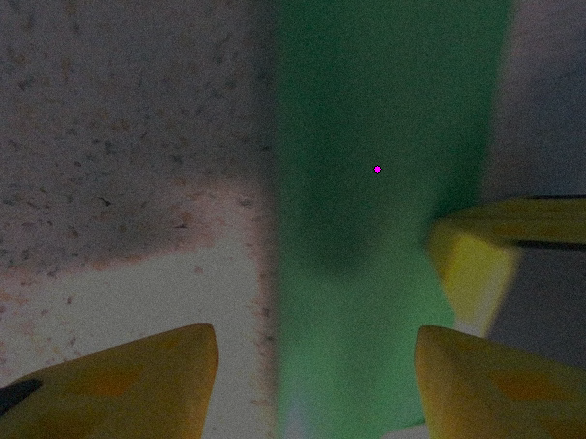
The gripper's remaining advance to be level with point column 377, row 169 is 53 mm.
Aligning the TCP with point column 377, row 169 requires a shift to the right.
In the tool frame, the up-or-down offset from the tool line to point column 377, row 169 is 26 mm up.
